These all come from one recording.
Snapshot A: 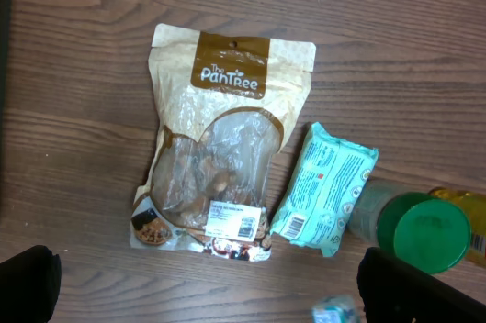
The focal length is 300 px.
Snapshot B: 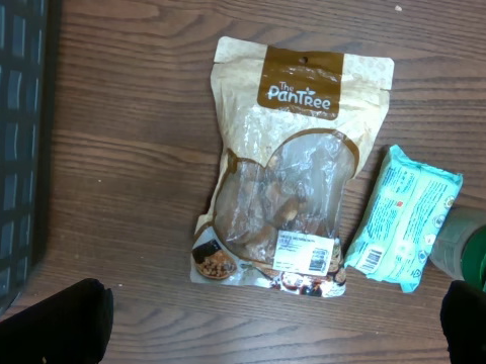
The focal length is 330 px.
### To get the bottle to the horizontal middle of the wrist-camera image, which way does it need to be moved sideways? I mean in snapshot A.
Left.

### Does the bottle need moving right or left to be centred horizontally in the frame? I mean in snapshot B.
Left.

